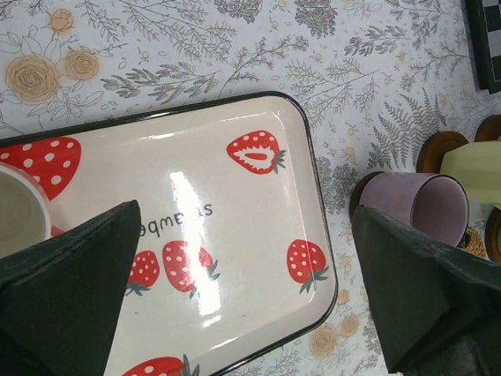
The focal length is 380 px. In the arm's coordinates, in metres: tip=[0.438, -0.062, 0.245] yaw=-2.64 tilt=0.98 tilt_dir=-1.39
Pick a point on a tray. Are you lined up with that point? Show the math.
Tray: at (223, 185)
Where the gripper would land if it went straight down: (144, 194)
Error right in the picture ≈ 0.078 m
Error up in the picture ≈ 0.009 m
Picture right, in the arm's axes = (cos(yaw), sin(yaw)) = (cos(-2.64), sin(-2.64)) = (-0.877, -0.481)
Picture up, in the arm's axes = (-sin(yaw), cos(yaw)) = (0.481, -0.877)
Move = error right * picture right + error up * picture up = 0.078 * (-0.877, -0.481) + 0.009 * (0.481, -0.877) = (-0.064, -0.045) m
New position = tip + move = (0.438, -0.062) + (-0.064, -0.045) = (0.374, -0.107) m
Length of the move = sqrt((-0.064)^2 + (-0.045)^2) = 0.078 m
Lined up (within 0.02 m)? 0.078 >= 0.02, so no
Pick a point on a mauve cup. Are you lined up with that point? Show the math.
Mauve cup: at (402, 190)
Where the gripper would land if it went straight down: (144, 194)
Error right in the picture ≈ 0.253 m
Error up in the picture ≈ 0.005 m
Picture right, in the arm's axes = (cos(yaw), sin(yaw)) = (cos(-2.64), sin(-2.64)) = (-0.877, -0.481)
Picture up, in the arm's axes = (-sin(yaw), cos(yaw)) = (0.481, -0.877)
Move = error right * picture right + error up * picture up = 0.253 * (-0.877, -0.481) + 0.005 * (0.481, -0.877) = (-0.219, -0.126) m
New position = tip + move = (0.438, -0.062) + (-0.219, -0.126) = (0.219, -0.188) m
Length of the move = sqrt((-0.219)^2 + (-0.126)^2) = 0.253 m
Lined up (within 0.02 m)? 0.253 >= 0.02, so no
